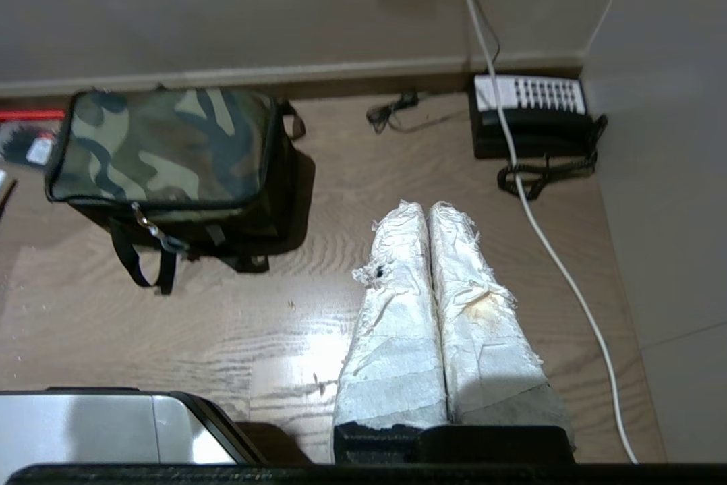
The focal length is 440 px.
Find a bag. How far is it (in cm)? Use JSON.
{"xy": [172, 164], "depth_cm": 61.7}
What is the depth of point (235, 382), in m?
0.672
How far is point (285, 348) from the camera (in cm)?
68.9
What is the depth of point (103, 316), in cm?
71.9
